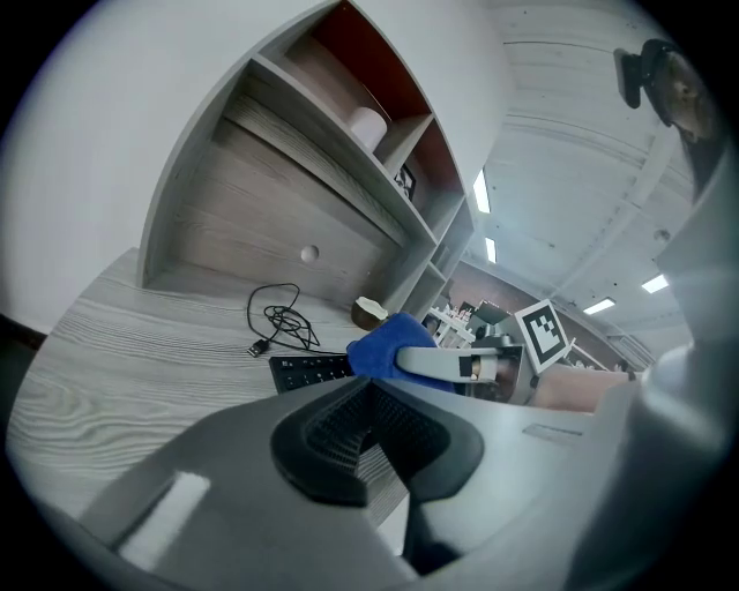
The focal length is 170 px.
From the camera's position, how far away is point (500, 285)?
4336mm

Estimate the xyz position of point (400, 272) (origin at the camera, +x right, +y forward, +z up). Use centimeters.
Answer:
(11.5, 61.3, 7.6)

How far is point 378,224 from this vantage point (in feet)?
1.660

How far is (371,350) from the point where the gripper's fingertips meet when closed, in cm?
7.1

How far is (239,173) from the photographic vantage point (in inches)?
9.65

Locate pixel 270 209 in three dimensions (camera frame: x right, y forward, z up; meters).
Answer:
(-0.206, 0.321, 0.180)

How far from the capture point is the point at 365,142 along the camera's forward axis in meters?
0.271

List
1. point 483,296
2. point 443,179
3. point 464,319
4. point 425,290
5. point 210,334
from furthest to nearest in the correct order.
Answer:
point 483,296 > point 464,319 > point 425,290 > point 443,179 > point 210,334

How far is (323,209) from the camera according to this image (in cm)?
39.8

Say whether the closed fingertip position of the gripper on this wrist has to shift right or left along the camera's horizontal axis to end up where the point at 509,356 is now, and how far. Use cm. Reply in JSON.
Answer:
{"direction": "right", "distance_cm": 13.4}

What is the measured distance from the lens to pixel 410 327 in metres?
0.206

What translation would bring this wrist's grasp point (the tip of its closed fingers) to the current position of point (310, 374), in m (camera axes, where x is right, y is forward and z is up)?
(-0.074, 0.073, -0.038)

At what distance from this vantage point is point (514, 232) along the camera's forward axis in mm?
2737

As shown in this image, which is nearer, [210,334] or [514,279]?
[210,334]

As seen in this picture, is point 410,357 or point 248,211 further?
point 248,211

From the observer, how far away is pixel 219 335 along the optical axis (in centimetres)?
18.1

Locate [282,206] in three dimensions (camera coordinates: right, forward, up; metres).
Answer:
(-0.185, 0.332, 0.191)

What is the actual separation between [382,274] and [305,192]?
1.306 feet

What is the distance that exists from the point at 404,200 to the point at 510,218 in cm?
349.2

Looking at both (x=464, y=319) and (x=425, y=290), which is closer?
(x=425, y=290)

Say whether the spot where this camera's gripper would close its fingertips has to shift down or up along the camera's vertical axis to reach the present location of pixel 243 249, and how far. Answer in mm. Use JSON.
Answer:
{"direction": "up", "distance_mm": 149}

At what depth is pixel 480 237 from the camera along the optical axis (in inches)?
148.00

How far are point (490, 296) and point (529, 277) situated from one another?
121.0 cm

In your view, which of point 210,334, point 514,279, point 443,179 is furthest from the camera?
point 514,279

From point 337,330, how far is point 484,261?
558.6cm

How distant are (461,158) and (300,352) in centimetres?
100.5

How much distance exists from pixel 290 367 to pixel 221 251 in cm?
30.1
